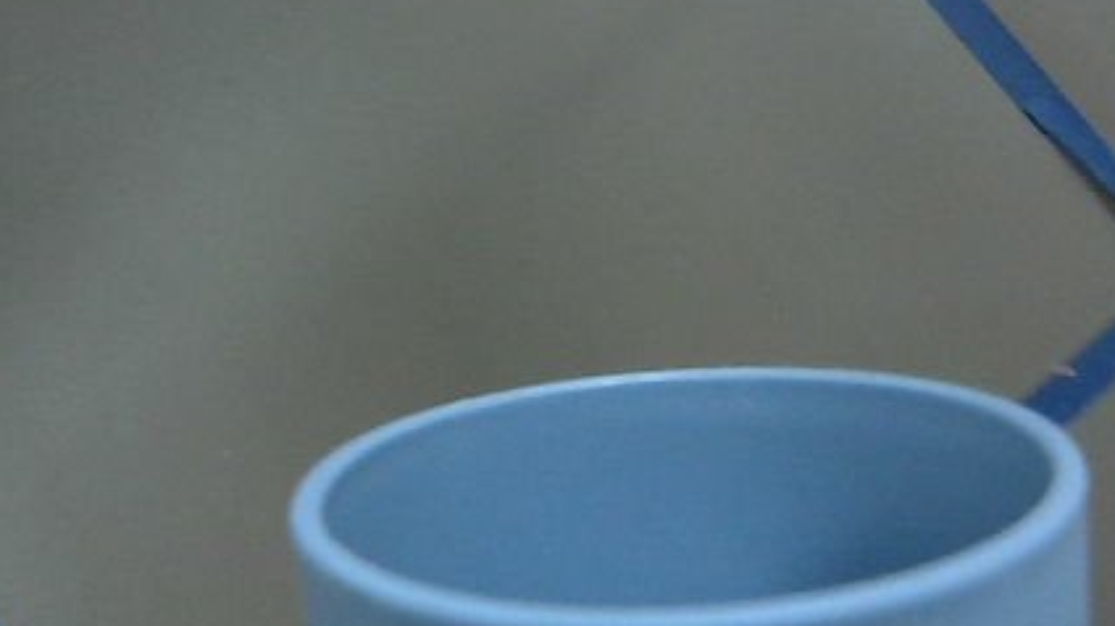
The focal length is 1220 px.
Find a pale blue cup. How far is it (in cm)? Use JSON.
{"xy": [871, 522], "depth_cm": 15.9}
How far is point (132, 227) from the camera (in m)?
0.246
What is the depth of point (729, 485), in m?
0.160
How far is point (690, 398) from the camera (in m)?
0.166
